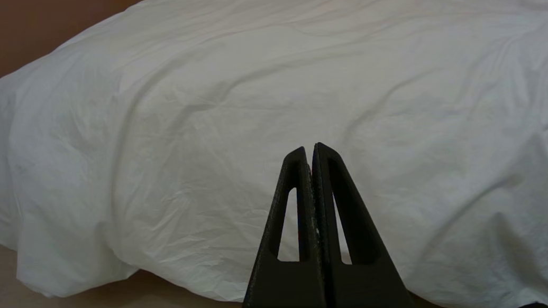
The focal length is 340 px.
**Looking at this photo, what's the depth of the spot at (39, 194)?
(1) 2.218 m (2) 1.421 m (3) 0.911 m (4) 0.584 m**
4

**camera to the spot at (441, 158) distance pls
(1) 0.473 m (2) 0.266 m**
1

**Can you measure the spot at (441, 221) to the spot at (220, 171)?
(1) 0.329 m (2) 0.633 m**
1

